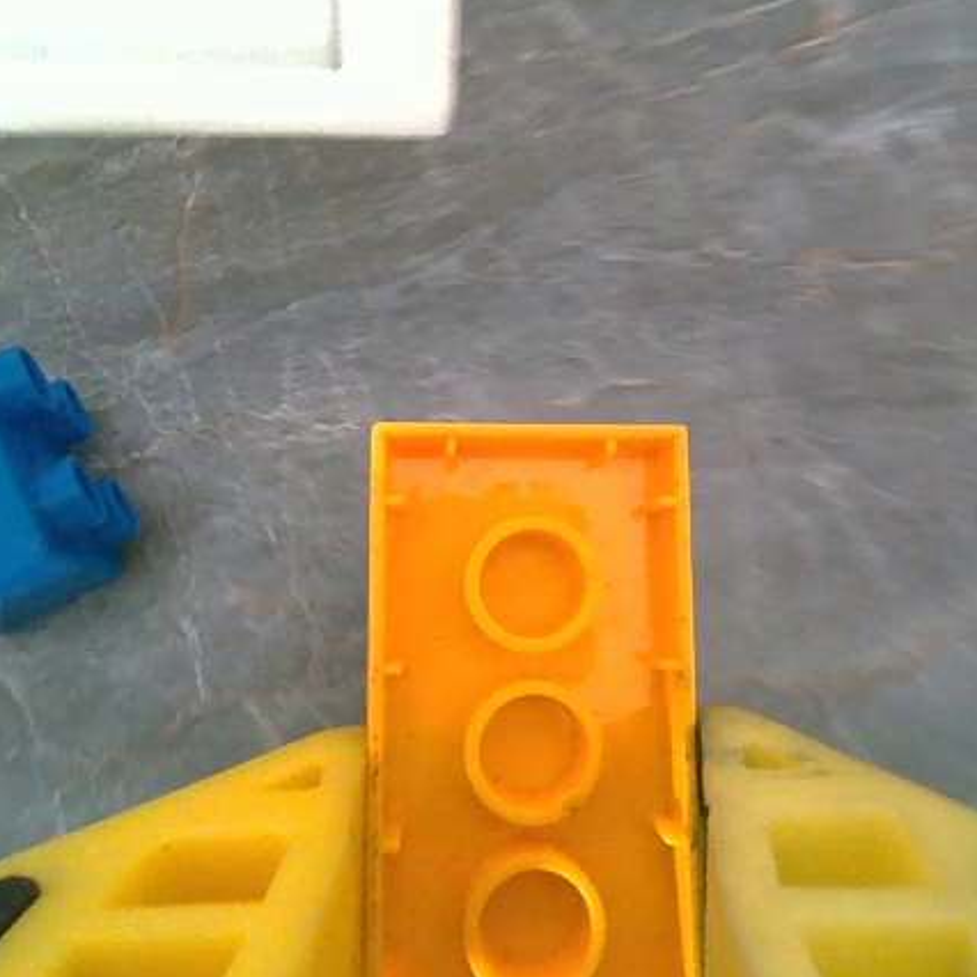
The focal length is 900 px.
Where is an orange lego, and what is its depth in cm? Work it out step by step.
Position in the image: (530, 838)
Edge pixels: (370, 702), (693, 702)
Apparent size = 693 − 370 = 323 px
Actual size ≈ 3.0 cm
Distance = focal length × actual size ÷ apparent size = 900 × 3.0 ÷ 323 = 8.4 cm
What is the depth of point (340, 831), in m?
0.069
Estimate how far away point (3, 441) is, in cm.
10.6
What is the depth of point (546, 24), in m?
0.164
